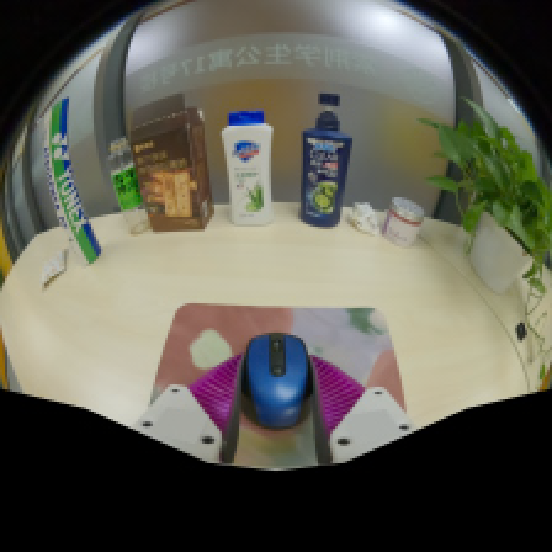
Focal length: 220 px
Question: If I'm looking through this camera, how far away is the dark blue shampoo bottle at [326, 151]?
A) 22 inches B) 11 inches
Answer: B

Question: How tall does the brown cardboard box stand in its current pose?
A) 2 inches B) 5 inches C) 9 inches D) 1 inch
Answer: C

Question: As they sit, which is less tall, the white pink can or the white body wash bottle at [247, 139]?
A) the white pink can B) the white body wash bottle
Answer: A

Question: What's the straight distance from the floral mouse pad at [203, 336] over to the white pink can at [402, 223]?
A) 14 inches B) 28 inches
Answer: A

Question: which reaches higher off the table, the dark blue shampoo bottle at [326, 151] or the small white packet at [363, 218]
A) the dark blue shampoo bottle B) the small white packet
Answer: A

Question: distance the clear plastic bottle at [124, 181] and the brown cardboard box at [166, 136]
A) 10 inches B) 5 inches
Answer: B

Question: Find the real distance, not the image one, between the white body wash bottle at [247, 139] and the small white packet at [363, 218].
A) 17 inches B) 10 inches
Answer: B

